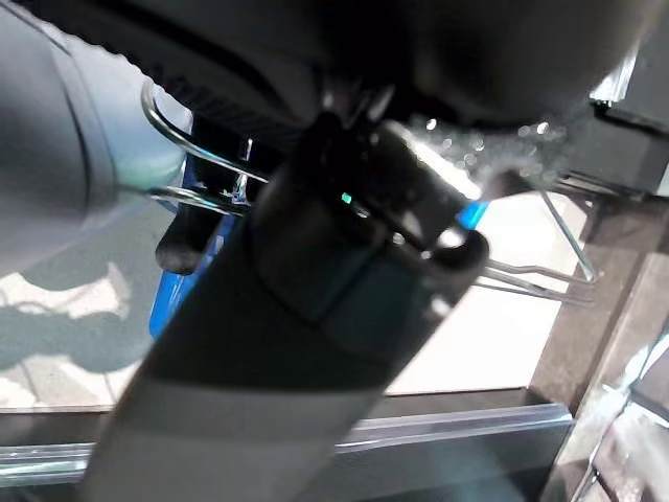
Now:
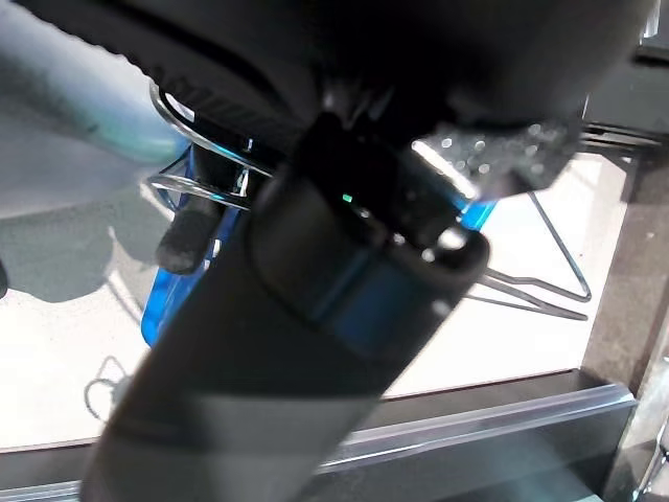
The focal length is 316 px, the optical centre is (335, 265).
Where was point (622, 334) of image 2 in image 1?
[568, 360]
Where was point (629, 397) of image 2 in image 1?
[568, 417]
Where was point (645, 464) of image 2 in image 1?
[577, 481]
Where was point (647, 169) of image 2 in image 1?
[605, 215]
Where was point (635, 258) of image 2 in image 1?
[586, 293]
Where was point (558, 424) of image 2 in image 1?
[502, 434]
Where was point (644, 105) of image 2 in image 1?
[606, 158]
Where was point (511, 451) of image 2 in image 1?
[457, 455]
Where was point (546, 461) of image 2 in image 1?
[487, 468]
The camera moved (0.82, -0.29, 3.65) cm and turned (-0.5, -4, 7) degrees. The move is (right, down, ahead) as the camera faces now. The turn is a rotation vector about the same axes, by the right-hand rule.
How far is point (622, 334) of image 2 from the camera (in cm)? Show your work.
Same point in image 1: (568, 360)
Lens distortion: small
Corrected for the turn = (568, 360) rotated by (0.5, 4, -7) degrees = (614, 330)
Disparity in x = 614 - 622 = -8 px, too small to triangulate
Estimated depth ~ 73.4 cm
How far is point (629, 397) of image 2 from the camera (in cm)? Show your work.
Same point in image 1: (568, 417)
Lens distortion: small
Corrected for the turn = (568, 417) rotated by (0.5, 4, -7) degrees = (621, 390)
Disparity in x = 621 - 629 = -8 px, too small to triangulate
Estimated depth ~ 69.3 cm
